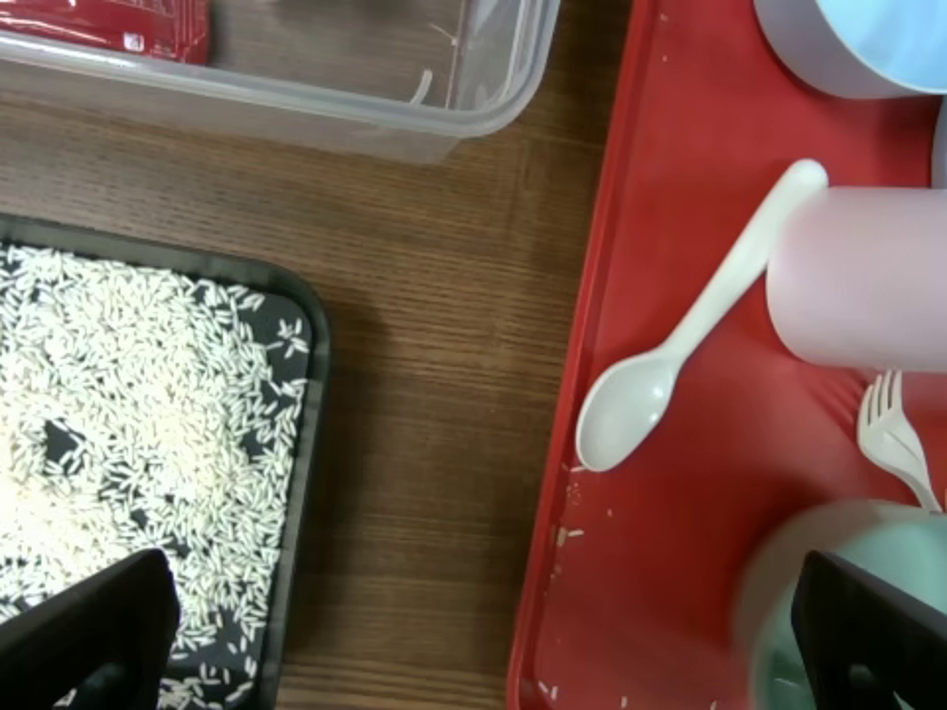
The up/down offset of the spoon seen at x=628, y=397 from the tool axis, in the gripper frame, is 6 cm down.
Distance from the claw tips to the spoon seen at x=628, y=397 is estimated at 18 cm.
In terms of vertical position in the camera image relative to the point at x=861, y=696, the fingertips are further up.
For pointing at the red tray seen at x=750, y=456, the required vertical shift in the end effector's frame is down.
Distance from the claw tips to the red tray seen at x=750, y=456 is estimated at 22 cm.
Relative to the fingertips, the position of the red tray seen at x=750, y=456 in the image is higher.
